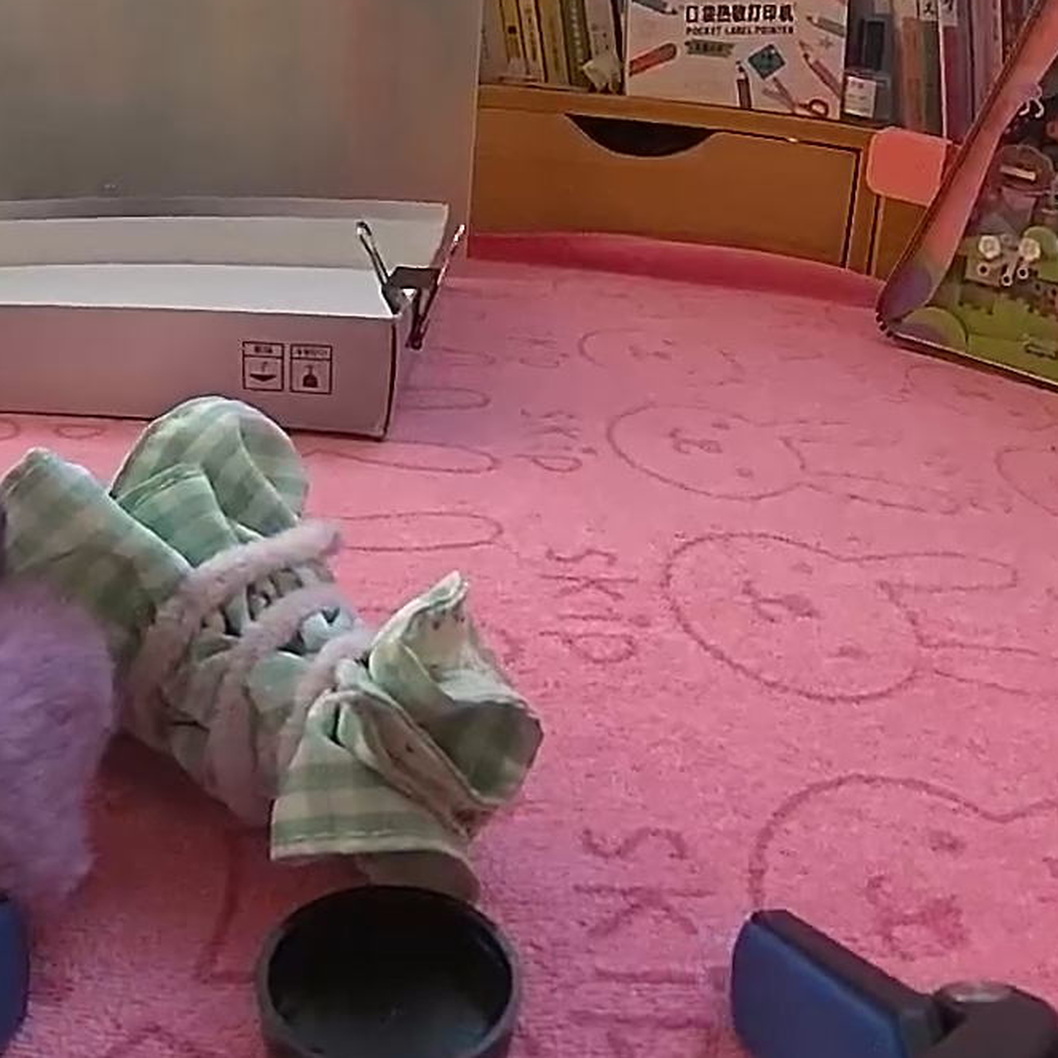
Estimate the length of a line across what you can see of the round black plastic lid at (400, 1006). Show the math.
Physical size ≈ 3.3 cm
Edges: (256, 1006), (519, 1006)
Size in pixels = 519 - 256 = 263 px
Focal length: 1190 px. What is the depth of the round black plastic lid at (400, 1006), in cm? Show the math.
Depth = focal length · physical size / size in pixels = 1190 · 3.3 / 263 = 14.9 cm
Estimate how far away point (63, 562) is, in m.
0.165
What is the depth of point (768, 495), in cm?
32.4
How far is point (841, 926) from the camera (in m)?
0.170
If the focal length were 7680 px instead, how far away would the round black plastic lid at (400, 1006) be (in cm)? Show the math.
Depth = focal length · physical size / size in pixels = 7680 · 3.3 / 263 = 96.4 cm
